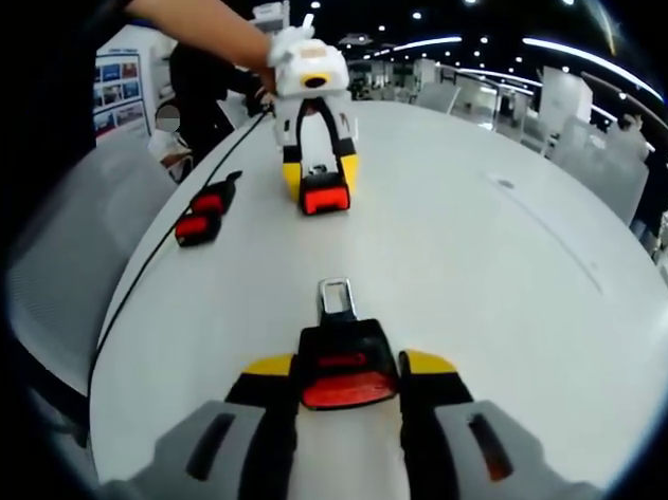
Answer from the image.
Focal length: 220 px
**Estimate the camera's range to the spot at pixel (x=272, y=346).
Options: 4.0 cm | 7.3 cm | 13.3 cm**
13.3 cm

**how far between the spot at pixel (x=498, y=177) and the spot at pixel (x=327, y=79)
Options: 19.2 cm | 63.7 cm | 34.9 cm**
34.9 cm

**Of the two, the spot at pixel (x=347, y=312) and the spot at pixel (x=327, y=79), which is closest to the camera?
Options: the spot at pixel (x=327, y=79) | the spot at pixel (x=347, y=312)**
the spot at pixel (x=347, y=312)

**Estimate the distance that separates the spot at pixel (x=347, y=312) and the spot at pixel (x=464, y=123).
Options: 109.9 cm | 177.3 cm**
109.9 cm

